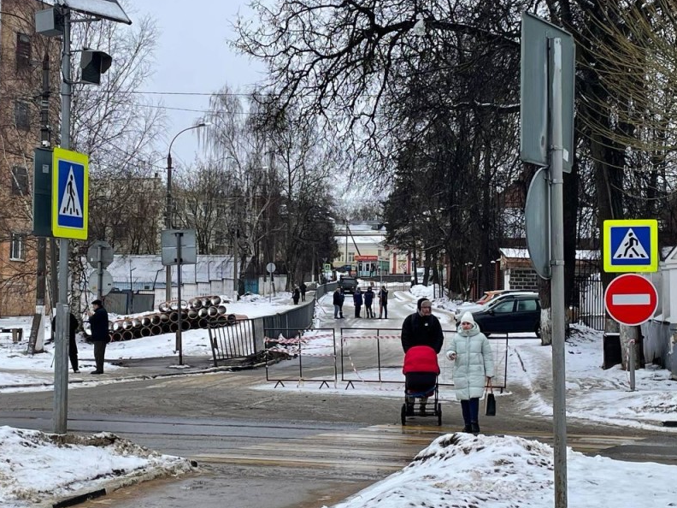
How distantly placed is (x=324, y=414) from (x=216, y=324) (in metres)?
14.9

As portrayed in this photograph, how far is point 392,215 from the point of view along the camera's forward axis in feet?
109

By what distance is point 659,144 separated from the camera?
1212 centimetres

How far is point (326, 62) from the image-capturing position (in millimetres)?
20656

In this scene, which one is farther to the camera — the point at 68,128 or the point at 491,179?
the point at 491,179

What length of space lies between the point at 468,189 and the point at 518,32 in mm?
4302

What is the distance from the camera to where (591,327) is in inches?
1344

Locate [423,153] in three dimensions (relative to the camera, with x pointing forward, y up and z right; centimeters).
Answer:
(2135, 231, 195)

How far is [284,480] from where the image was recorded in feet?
30.3

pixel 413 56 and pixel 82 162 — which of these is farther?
pixel 413 56

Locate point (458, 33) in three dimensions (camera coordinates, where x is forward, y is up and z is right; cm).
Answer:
(2012, 476, 259)

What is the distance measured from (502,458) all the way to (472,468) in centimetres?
47

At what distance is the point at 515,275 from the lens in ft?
210

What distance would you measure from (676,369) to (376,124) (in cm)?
834

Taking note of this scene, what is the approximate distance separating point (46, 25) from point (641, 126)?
26.2ft

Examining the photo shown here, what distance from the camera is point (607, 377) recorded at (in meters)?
20.4

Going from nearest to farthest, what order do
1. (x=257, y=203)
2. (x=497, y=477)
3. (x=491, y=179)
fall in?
(x=497, y=477), (x=491, y=179), (x=257, y=203)

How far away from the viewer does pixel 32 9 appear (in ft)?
99.1

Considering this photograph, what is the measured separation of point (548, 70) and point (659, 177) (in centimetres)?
1799

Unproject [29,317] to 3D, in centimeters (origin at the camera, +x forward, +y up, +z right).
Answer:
(5384, -371, -1799)

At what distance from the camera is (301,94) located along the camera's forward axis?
20.7 meters

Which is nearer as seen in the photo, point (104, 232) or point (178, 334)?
point (178, 334)

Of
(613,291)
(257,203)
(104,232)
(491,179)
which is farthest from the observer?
(257,203)
